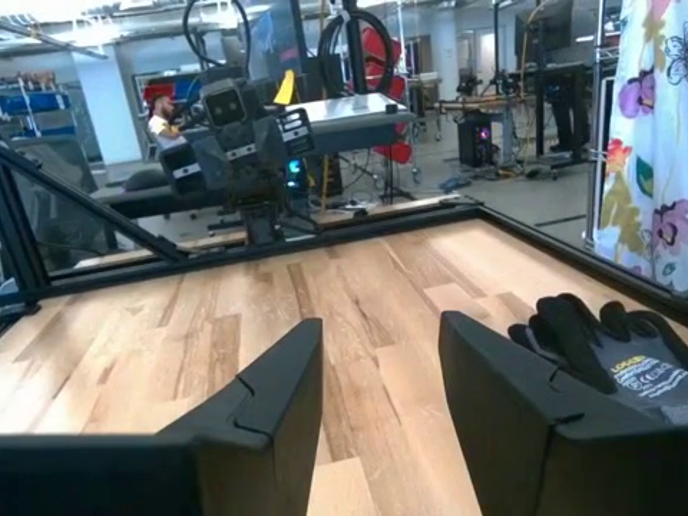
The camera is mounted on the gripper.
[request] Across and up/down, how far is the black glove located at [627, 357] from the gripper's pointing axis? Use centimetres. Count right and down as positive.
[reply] 21.6, 14.4
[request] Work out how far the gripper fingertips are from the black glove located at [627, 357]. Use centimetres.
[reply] 33.8
